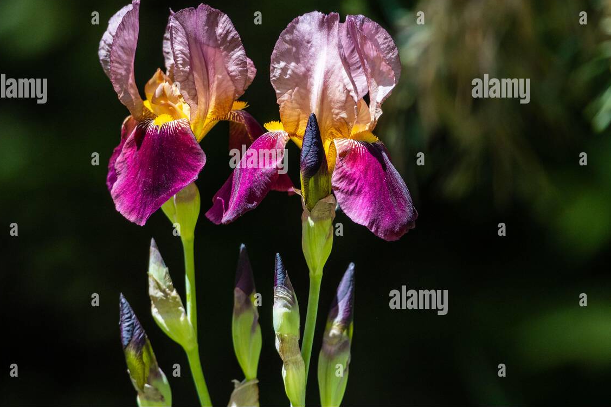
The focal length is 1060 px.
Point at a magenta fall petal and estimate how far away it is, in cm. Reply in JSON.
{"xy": [155, 167], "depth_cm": 52.7}
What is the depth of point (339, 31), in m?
0.52
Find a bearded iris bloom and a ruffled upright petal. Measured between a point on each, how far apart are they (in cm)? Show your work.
Bearded iris bloom: at (340, 117), depth ~ 53.1 cm
Ruffled upright petal: at (206, 63), depth ~ 54.3 cm
Difference in the image plane ~ 7.3 cm
Depth difference = 54.3 - 53.1 = 1.2 cm
Straight-line distance = sqrt(difference in the image plane**2 + depth difference**2) = sqrt(7.3**2 + 1.2**2) = 7.4 cm
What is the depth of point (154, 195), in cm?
51.9
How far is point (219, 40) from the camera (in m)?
0.54
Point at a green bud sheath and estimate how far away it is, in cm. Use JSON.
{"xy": [289, 334], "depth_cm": 52.7}
